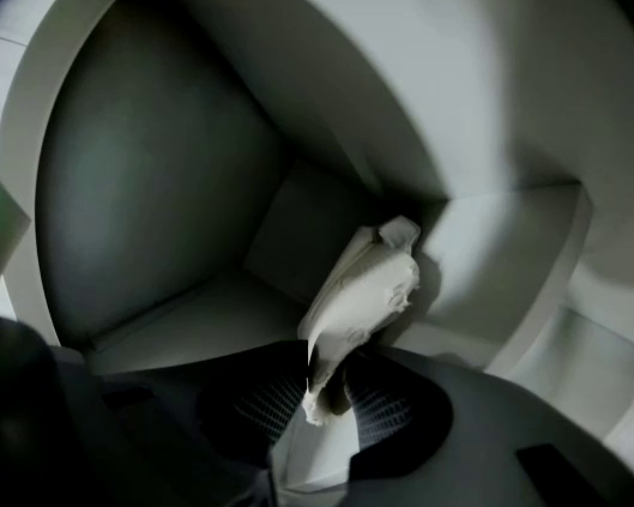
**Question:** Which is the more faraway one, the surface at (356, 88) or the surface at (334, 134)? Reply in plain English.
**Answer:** Between the surface at (356, 88) and the surface at (334, 134), the greater distance from the camera belongs to the surface at (334, 134).

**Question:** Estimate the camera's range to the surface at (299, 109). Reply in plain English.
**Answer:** Along the camera's viewing axis, the surface at (299, 109) is 14.9 centimetres out.

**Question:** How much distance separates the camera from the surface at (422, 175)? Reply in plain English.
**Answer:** The distance between the lens and the surface at (422, 175) is 14.2 centimetres.

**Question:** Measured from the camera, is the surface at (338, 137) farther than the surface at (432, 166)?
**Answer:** Yep

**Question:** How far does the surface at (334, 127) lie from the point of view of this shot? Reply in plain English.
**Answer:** The z-distance from the camera to the surface at (334, 127) is 14.9 centimetres.

